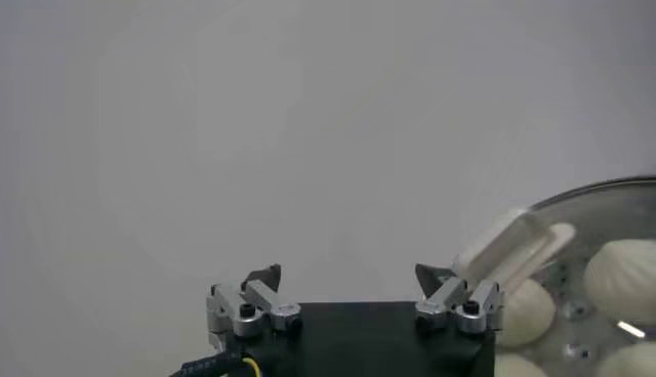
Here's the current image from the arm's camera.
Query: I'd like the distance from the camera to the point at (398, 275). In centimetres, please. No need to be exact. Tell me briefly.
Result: I'd estimate 60 cm.
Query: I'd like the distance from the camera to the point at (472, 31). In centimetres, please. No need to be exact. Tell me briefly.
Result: I'd estimate 61 cm.
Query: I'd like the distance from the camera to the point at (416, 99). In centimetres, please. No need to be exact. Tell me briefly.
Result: I'd estimate 60 cm.
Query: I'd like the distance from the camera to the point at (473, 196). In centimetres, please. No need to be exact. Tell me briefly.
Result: I'd estimate 61 cm.
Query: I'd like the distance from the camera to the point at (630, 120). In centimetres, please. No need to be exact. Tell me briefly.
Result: I'd estimate 64 cm.
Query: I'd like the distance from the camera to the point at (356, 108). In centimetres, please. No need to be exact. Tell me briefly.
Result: I'd estimate 59 cm.
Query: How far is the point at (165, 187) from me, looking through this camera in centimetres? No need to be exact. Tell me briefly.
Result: Roughly 57 cm from the viewpoint.
